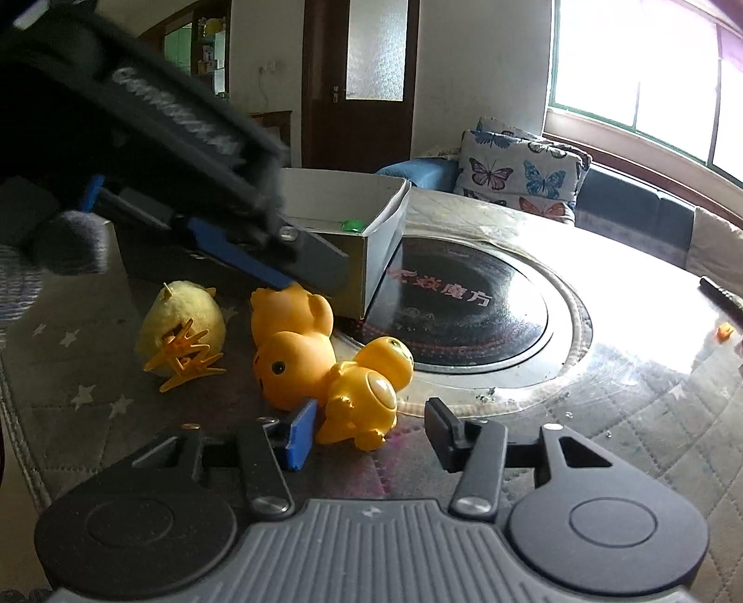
Is the small glossy yellow rubber duckling seen at 365,386 small enough across to fit a 1.4 centimeters opening? no
The small glossy yellow rubber duckling seen at 365,386 and the butterfly cushion seen at 532,176: which is further from the camera? Tell me briefly. The butterfly cushion is more distant.
What's the distance from my viewpoint to the yellow plush duck seen at 181,333? Use cm. Round it. Tell me briefly. Somewhere near 18 centimeters.
